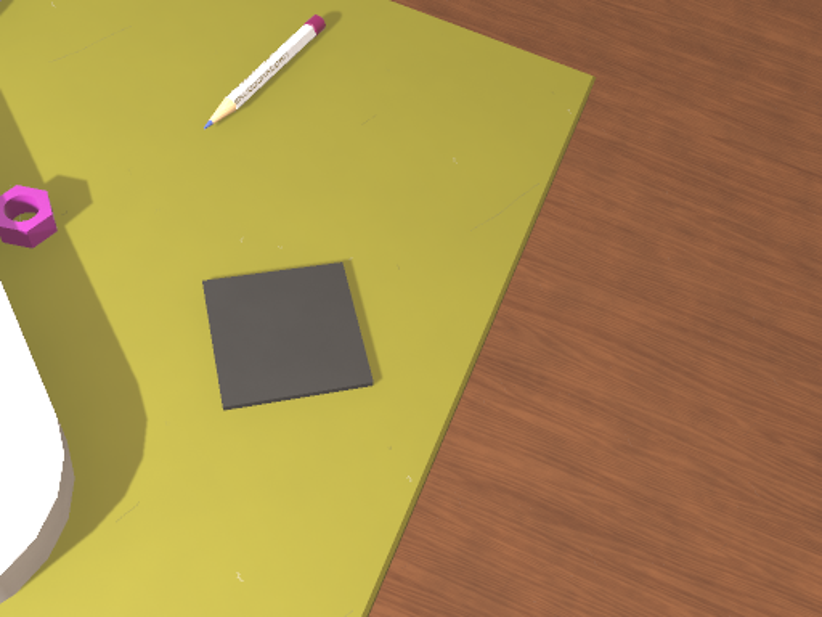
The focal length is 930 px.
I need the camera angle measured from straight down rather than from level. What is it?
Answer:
34 deg.
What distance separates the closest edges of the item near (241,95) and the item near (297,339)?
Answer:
0.096 meters.
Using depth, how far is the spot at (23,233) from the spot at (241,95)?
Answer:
0.140 meters.
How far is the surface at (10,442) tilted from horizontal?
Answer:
0 deg.
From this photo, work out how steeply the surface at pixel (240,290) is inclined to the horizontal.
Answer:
0 deg.
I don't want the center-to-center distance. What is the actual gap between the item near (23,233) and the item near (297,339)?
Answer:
0.078 meters.
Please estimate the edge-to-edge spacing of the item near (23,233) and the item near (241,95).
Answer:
0.089 meters.
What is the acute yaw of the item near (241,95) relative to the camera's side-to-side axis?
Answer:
59 deg.
